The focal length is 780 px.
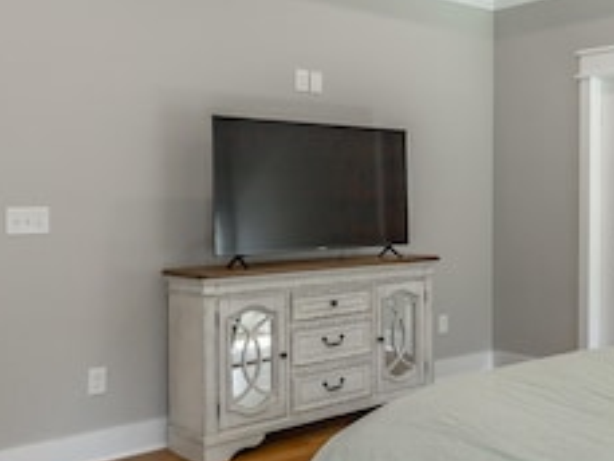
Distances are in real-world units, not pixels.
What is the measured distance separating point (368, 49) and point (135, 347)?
2.12 meters

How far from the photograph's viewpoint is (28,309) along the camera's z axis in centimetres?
381

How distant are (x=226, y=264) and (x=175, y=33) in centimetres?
117

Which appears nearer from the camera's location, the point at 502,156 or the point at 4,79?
the point at 4,79

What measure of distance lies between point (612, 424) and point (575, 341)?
3070mm

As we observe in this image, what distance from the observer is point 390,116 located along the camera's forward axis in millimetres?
4806

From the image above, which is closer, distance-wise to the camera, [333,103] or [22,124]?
[22,124]

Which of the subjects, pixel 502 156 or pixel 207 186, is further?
pixel 502 156

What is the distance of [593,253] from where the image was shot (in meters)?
4.54

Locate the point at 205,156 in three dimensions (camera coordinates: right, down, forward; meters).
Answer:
(-0.48, -0.38, 4.18)

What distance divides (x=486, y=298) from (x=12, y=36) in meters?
3.20

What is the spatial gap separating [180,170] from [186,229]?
0.30 meters

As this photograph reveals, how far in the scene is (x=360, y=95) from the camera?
4.68m

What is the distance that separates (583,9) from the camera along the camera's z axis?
4.56 metres

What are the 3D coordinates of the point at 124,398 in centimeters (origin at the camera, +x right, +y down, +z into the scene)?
(-81, 79, 403)

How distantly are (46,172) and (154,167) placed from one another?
479mm

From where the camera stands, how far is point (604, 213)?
4.54 meters

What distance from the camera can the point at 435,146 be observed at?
4.99 metres

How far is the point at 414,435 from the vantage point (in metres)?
1.84

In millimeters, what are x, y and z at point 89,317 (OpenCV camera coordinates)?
(-948, 395, 3938)

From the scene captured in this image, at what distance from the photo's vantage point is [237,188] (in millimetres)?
4027
